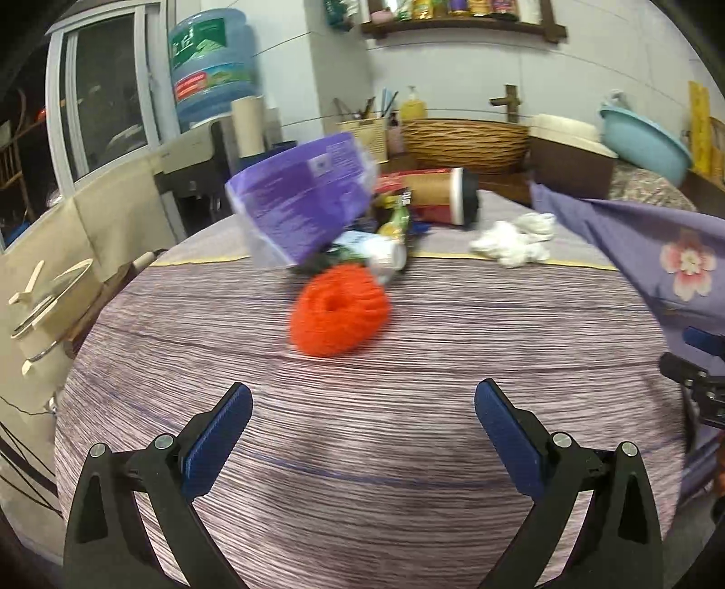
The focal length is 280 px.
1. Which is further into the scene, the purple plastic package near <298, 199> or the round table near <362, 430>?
The purple plastic package is deeper.
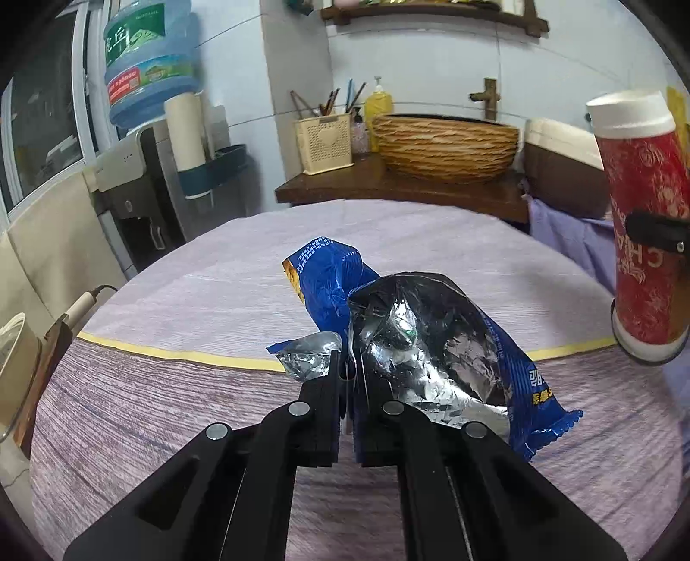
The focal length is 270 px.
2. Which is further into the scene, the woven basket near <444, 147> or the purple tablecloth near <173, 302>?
The woven basket is deeper.
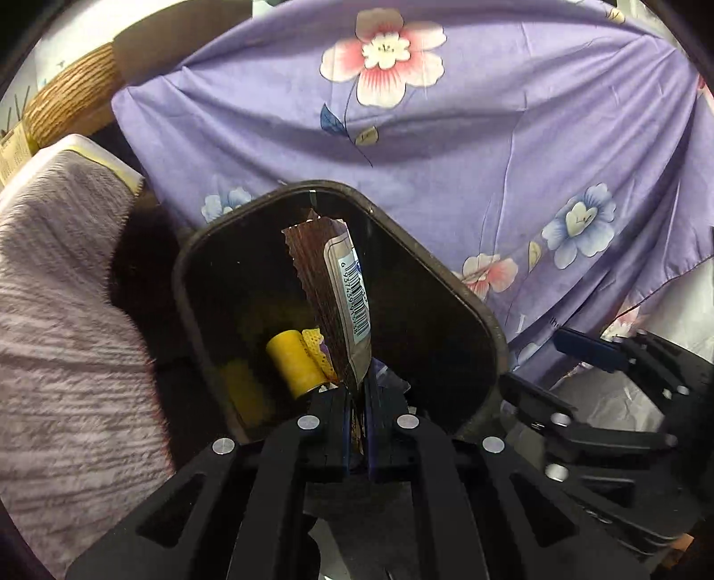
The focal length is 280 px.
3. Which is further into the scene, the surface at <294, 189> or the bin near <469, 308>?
The surface at <294, 189> is deeper.
